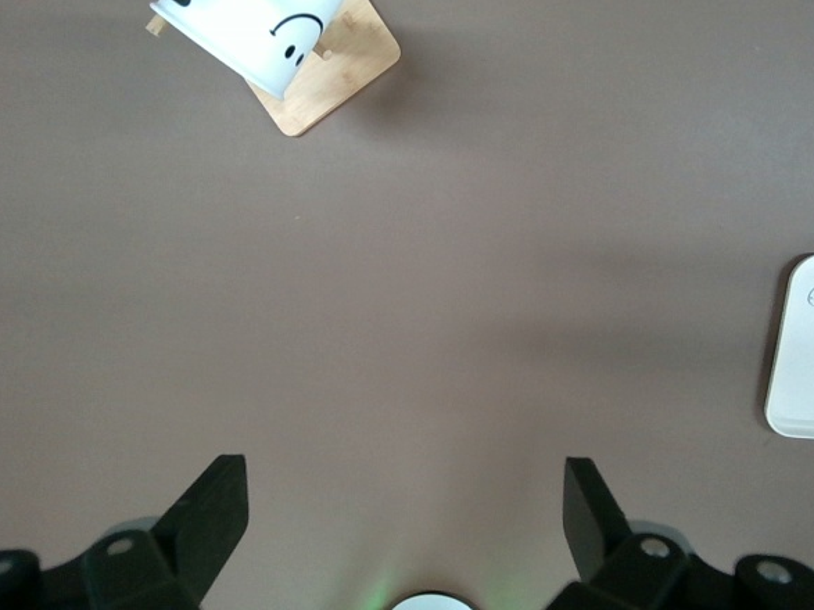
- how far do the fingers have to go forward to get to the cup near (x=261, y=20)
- 173 millimeters
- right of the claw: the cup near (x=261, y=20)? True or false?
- False
